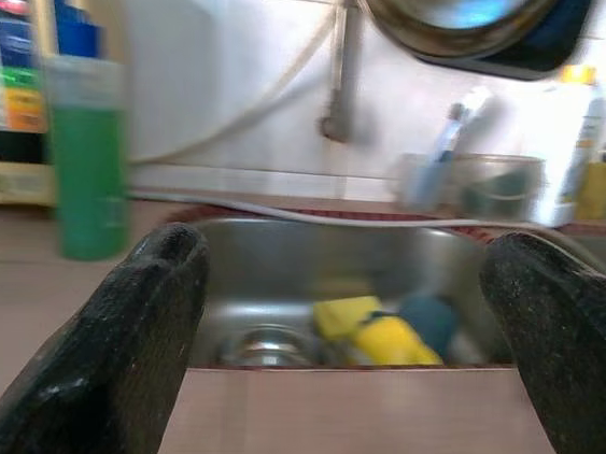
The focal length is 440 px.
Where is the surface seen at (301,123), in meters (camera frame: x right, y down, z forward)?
(-0.001, -0.150, 0.623)

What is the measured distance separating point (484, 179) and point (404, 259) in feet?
0.505

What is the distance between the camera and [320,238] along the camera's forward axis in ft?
1.928

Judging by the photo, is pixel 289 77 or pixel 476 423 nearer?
pixel 476 423

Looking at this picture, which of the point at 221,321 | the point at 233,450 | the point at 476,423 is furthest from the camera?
the point at 221,321

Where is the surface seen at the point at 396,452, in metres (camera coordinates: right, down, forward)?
(0.047, 0.113, 0.220)

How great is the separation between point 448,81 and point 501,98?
91mm

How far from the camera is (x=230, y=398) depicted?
24.7 centimetres

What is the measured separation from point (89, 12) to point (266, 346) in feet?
1.327

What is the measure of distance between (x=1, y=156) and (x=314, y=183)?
0.384 metres

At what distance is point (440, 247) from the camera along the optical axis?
0.598m

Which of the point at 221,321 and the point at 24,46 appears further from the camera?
the point at 221,321

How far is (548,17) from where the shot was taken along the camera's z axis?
56.2 cm

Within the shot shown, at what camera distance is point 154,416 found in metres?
0.074

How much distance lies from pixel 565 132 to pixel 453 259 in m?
0.231

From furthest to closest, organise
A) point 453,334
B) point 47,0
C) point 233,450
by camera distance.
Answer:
point 453,334
point 47,0
point 233,450

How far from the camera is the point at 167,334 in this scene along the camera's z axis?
0.253 feet

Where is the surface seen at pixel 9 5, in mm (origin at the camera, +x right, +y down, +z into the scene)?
(-258, -194, 386)

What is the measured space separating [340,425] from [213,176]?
0.462m

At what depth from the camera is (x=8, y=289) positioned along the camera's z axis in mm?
334

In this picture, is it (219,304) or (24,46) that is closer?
(24,46)

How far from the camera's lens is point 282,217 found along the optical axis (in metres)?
0.576

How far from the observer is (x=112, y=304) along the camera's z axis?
0.067 metres
